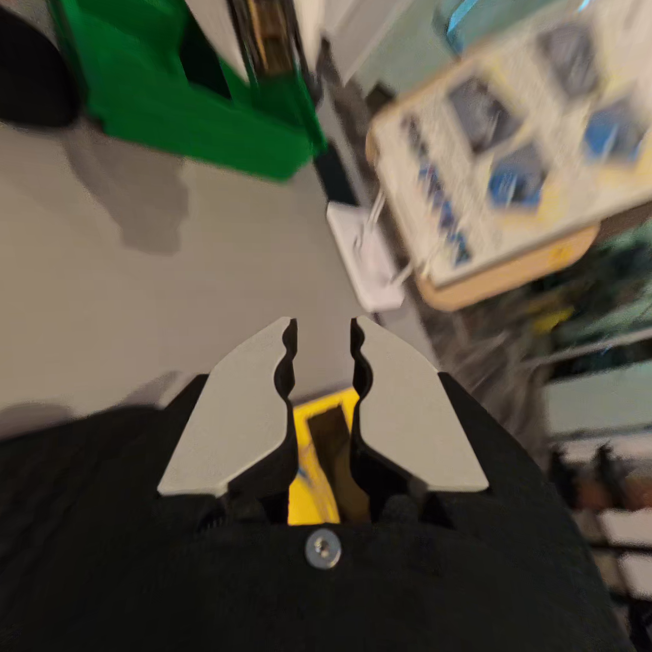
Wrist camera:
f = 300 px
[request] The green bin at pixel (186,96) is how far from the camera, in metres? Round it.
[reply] roughly 0.33 m
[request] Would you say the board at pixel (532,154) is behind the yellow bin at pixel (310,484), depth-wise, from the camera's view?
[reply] yes
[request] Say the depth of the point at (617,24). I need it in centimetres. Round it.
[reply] roughly 42 cm
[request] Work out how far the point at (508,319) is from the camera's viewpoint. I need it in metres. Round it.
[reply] roughly 3.72 m
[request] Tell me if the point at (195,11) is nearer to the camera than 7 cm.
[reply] no
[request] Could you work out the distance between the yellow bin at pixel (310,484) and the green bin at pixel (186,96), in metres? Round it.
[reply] roughly 0.45 m
